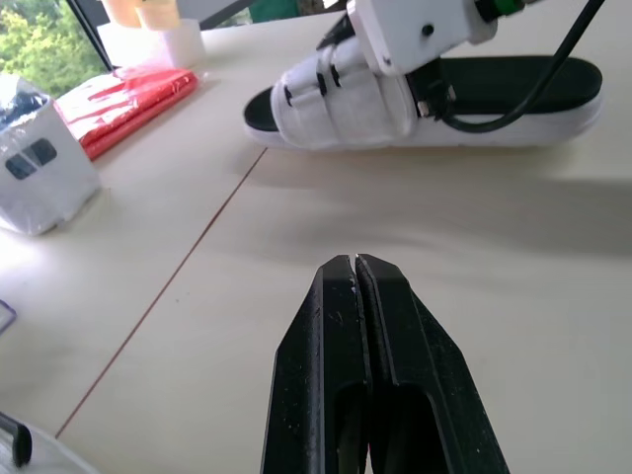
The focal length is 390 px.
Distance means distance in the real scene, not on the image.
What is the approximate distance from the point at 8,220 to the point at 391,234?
1.023 ft

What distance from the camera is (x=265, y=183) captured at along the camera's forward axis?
32.2cm

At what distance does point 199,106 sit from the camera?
0.477 m

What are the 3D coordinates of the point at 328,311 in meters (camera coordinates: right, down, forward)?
(0.002, 0.013, 0.068)

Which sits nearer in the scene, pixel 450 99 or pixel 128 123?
pixel 450 99

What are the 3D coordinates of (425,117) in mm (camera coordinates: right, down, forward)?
(68, -76, 245)

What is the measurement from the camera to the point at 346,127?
0.265m

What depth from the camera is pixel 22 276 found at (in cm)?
31.3

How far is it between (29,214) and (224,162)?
0.169 meters

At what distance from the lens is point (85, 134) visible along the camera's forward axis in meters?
0.424

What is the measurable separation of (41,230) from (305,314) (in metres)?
0.360

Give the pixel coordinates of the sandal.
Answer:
(335, 97)

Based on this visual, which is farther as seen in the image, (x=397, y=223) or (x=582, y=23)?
(x=397, y=223)

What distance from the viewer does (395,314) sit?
0.067 metres

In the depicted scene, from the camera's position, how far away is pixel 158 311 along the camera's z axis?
25.2cm

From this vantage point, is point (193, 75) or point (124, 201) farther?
point (193, 75)

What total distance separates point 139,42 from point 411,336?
609 millimetres

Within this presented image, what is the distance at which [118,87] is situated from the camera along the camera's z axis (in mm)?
515
